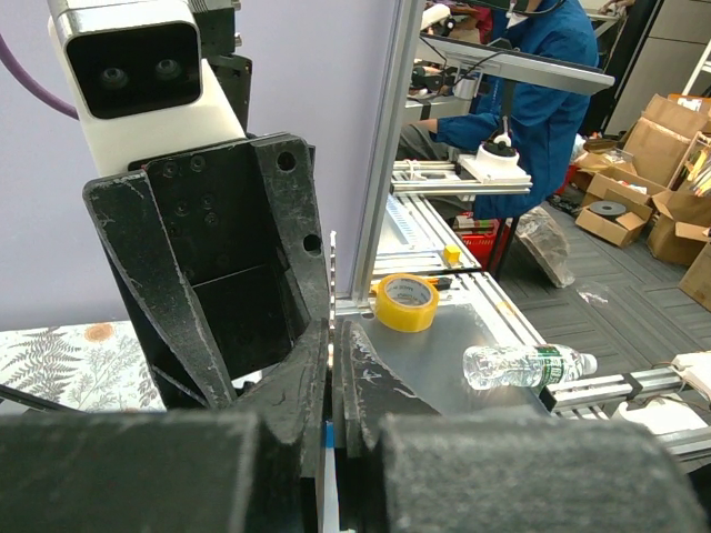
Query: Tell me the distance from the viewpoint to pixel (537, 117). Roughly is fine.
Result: Roughly 128 centimeters from the viewpoint.
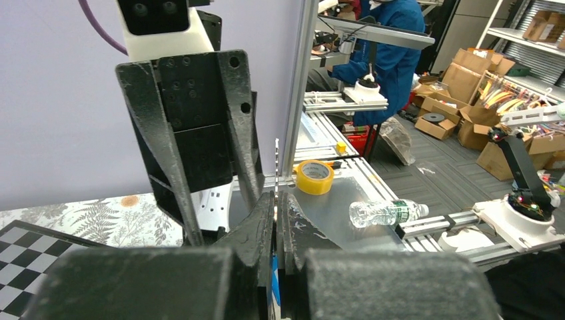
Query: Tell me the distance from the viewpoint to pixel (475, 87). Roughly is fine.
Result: Roughly 294 centimeters from the viewpoint.
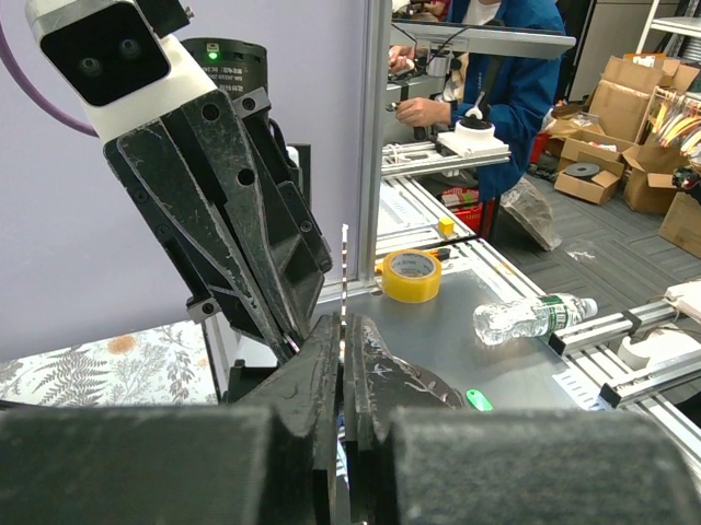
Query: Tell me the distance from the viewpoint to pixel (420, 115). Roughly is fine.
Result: Roughly 135 centimeters from the viewpoint.
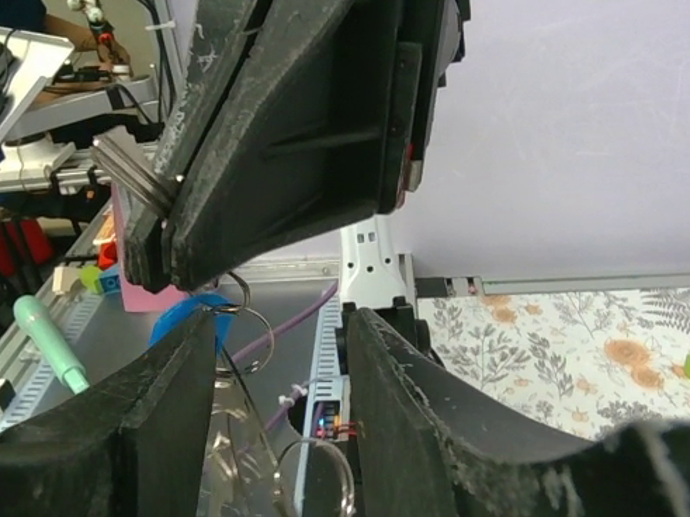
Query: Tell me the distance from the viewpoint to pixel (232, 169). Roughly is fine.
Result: Roughly 13 centimeters from the viewpoint.
